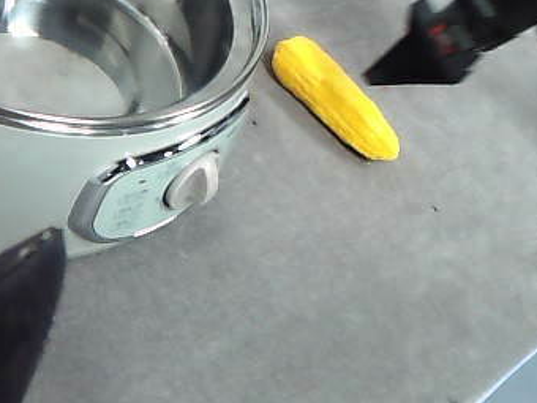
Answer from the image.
> If the goal is clearance from the pot near [11, 131], is the correct sideways move for the gripper right or left?
right
> Is 33 cm forward too far, in the sense that the gripper's fingertips would go past the pot near [11, 131]? Return a boolean.
True
